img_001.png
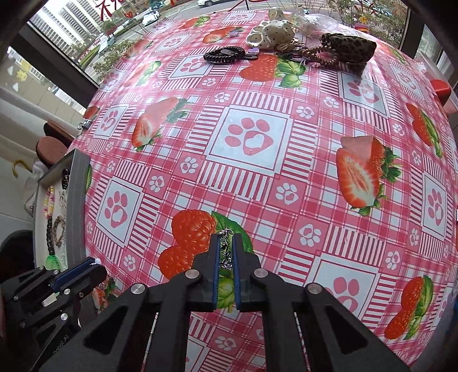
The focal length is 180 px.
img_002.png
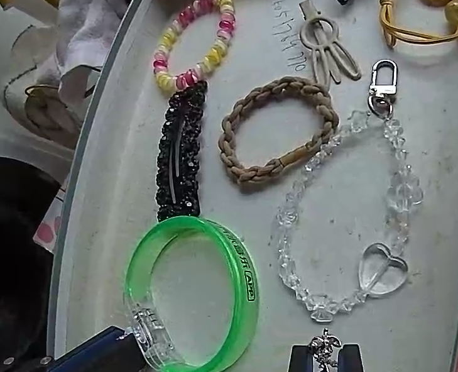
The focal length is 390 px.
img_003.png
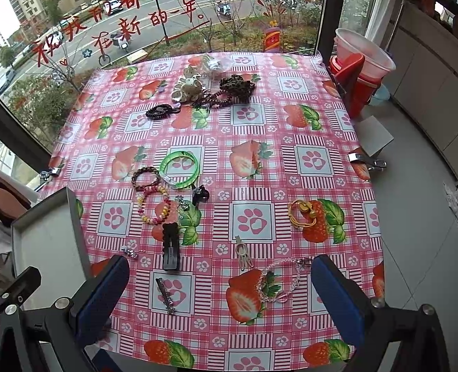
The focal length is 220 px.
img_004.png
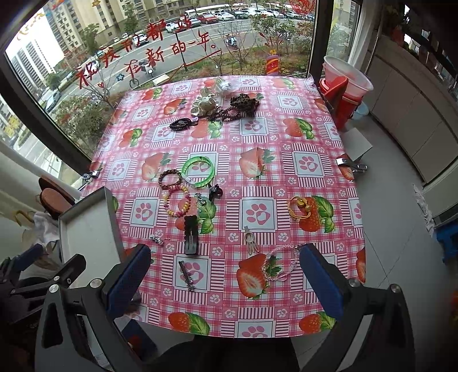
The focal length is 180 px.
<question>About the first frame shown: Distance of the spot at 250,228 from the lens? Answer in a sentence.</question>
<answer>The range from the camera to the spot at 250,228 is 147 millimetres.</answer>
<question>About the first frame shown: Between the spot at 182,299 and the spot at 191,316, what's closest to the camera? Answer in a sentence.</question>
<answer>From the camera's viewpoint, the closer of the spot at 182,299 and the spot at 191,316 is the spot at 182,299.</answer>
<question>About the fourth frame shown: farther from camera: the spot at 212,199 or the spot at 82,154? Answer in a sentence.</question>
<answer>Out of the spot at 212,199 and the spot at 82,154, the one further from the camera is the spot at 82,154.</answer>
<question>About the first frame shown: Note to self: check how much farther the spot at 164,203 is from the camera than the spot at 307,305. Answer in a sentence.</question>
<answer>The range offset of the spot at 164,203 beyond the spot at 307,305 is 114 millimetres.</answer>
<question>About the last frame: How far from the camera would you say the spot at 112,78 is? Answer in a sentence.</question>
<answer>From where the picture was taken, the spot at 112,78 is about 547 millimetres away.</answer>
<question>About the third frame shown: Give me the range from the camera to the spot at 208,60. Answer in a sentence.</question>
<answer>In camera coordinates, the spot at 208,60 has a depth of 528 millimetres.</answer>
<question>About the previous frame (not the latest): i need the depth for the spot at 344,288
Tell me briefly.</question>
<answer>The scene depth at the spot at 344,288 is 76 millimetres.</answer>
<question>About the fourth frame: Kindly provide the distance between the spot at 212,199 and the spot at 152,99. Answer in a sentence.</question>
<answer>Measured point to point, the spot at 212,199 and the spot at 152,99 are 507 millimetres apart.</answer>
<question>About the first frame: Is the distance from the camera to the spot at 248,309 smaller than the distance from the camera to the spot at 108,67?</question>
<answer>Yes</answer>
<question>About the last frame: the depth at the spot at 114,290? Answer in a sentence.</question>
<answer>Relative to the camera, the spot at 114,290 sits at a depth of 65 millimetres.</answer>
